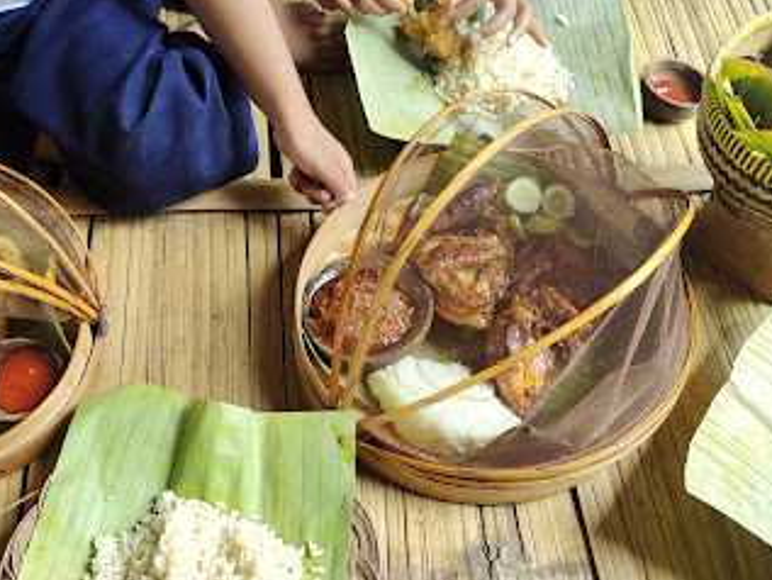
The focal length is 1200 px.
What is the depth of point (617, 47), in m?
1.06
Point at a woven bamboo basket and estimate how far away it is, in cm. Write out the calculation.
Pixel: (468, 473)
Endpoints: (293, 322), (678, 396)
Size in the image = sqrt((678 - 293)**2 + (396 - 322)**2) = 392 px
True size ~ 26.5 cm
Distance from the camera = focal length * true size / size in the image = 1200 * 26.5 / 392 = 81.1 cm
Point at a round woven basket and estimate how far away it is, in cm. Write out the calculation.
Pixel: (463, 476)
Endpoints: (298, 315), (600, 471)
Size in the image = sqrt((600 - 298)**2 + (471 - 315)**2) = 340 px
True size ~ 23.0 cm
Distance from the camera = focal length * true size / size in the image = 1200 * 23.0 / 340 = 81.2 cm
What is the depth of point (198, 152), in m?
0.93
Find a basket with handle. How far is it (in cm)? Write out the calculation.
Pixel: (500, 303)
Endpoints: (364, 459), (627, 162)
Size in the image = sqrt((627 - 364)**2 + (459 - 162)**2) = 397 px
True size ~ 27.8 cm
Distance from the camera = focal length * true size / size in the image = 1200 * 27.8 / 397 = 84.0 cm
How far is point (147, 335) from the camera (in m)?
0.90
